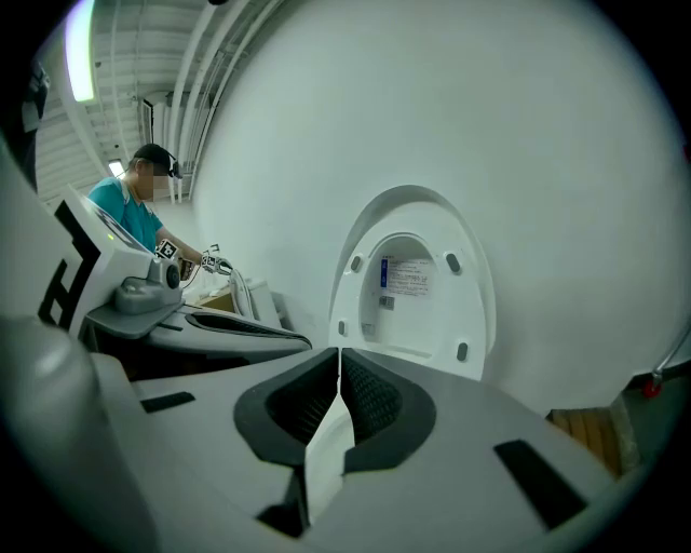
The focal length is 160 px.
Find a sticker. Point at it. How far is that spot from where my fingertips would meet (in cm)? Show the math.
Where the fingertips would meet: at (332, 348), depth ≈ 10.7 cm
Sticker: at (408, 277), depth ≈ 41.6 cm
Forward = object depth - fingertip depth = 41.6 - 10.7 = 30.9 cm
Right of the fingertips ≈ 18.1 cm
Down from the fingertips ≈ -3.9 cm
Straight-line distance = √(forward² + right² + down²) = √(30.9² + 18.1² + (-3.9)²) = 36.0 cm
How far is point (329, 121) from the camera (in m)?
0.505
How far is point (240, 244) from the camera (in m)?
1.327
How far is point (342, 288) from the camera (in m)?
0.447
